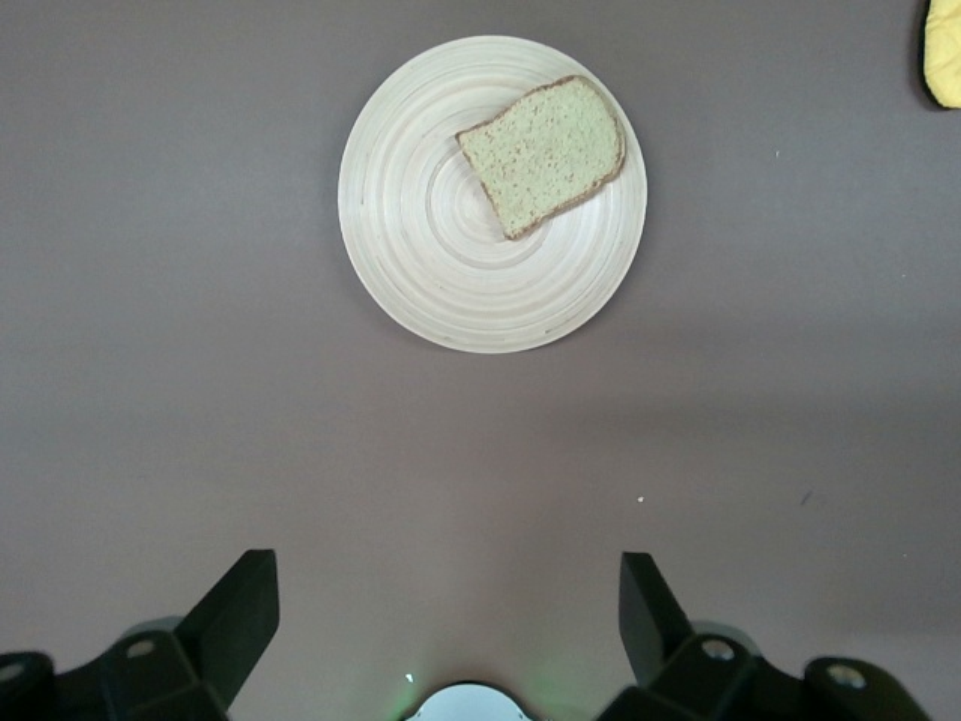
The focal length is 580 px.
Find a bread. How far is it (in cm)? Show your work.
Position in the image: (542, 156)
Opposite edges: (484, 187), (614, 112)
Apparent span = √((614 - 484)² + (187 - 112)²) = 150 px
True span ≈ 14.0 cm
Depth = focal length · true span / apparent span = 580 · 14.0 / 150 = 54.1 cm
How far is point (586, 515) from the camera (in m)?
0.674
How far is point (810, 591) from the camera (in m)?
0.685
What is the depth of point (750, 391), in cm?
63.9
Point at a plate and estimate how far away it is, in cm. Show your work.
Position in the image: (428, 248)
Opposite edges: (492, 36), (492, 352)
Apparent span = 352 - 36 = 316 px
True span ≈ 30.3 cm
Depth = focal length · true span / apparent span = 580 · 30.3 / 316 = 55.6 cm
